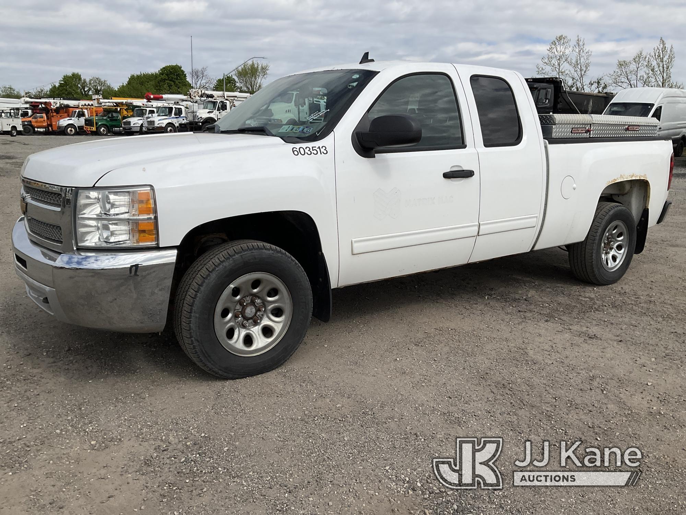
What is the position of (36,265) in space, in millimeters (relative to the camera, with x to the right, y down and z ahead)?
(-1725, 47, 3402)

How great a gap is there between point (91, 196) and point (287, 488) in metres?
1.76

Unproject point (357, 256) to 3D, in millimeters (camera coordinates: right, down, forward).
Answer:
(95, -6, 3938)

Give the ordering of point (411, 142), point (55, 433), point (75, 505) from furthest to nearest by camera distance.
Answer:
point (411, 142), point (55, 433), point (75, 505)

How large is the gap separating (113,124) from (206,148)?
41.6m

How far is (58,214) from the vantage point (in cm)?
326

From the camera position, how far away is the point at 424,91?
13.9ft

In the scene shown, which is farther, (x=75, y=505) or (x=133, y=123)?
(x=133, y=123)

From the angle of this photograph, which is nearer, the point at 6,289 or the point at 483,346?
the point at 483,346

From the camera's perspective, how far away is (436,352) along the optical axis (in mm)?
4105

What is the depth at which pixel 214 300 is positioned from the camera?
11.1ft

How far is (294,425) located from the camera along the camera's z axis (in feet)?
10.3

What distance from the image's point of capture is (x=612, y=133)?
5465 mm

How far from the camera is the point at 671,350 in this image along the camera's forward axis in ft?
13.7

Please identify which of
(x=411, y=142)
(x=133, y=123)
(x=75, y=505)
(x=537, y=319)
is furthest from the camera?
(x=133, y=123)

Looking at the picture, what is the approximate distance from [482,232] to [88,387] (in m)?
2.87

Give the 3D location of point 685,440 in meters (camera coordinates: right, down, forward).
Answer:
(1.72, 0.92, 3.04)

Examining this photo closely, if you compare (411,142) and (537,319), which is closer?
(411,142)

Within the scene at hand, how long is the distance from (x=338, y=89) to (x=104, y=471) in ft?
8.78

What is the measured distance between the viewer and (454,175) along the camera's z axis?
423cm

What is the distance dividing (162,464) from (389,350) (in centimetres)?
179

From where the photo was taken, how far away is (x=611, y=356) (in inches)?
161

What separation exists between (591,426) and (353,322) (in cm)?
199
